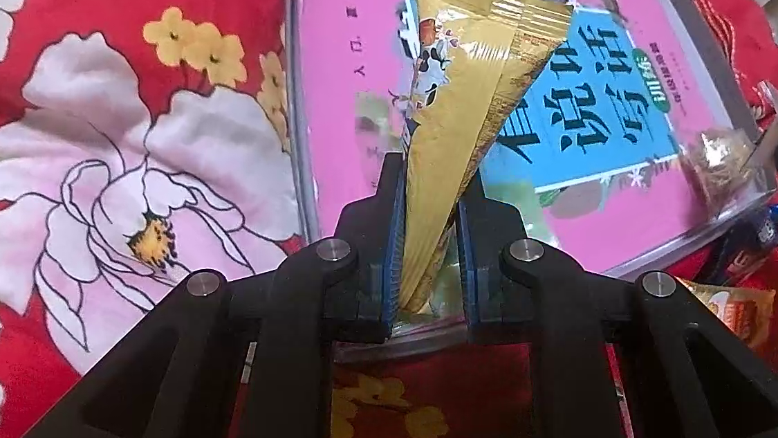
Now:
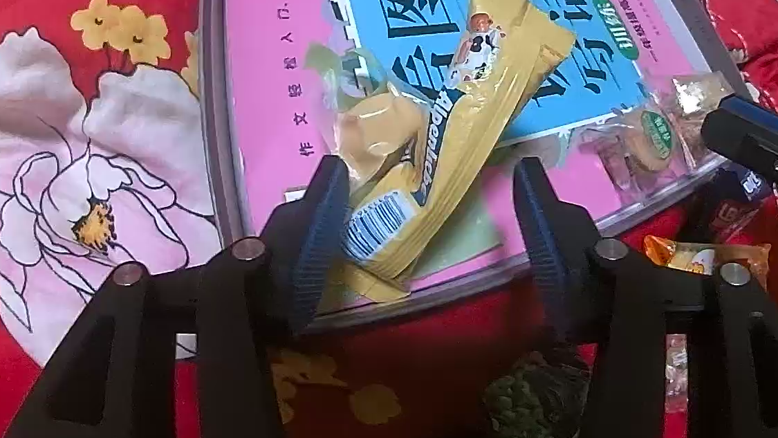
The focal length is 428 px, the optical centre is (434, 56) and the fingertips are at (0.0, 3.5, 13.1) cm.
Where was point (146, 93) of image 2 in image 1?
[223, 115]
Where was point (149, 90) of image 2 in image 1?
[225, 112]
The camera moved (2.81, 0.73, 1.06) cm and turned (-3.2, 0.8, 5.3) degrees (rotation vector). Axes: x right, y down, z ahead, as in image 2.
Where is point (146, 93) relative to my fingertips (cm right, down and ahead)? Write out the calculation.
Match in image 1: (223, 115)
Lens distortion: too large to triangulate
Depth ~ 12.8 cm
Right of the camera ~ -10.3 cm
Down from the camera ~ 1.3 cm
Offset = (right, down, depth) - fingertips = (-10.3, 1.3, 12.8) - (0.0, 3.5, 13.1) = (-10.3, -2.2, -0.3) cm
Between the fingers? no
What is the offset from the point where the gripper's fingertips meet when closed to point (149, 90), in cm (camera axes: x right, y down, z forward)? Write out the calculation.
Match in image 1: (225, 112)
Lens distortion: too large to triangulate
Depth ~ 12.9 cm
Right of the camera ~ -10.3 cm
Down from the camera ~ 1.2 cm
Offset = (right, down, depth) - fingertips = (-10.3, 1.2, 12.9) - (0.0, 3.5, 13.1) = (-10.3, -2.3, -0.2) cm
Between the fingers? no
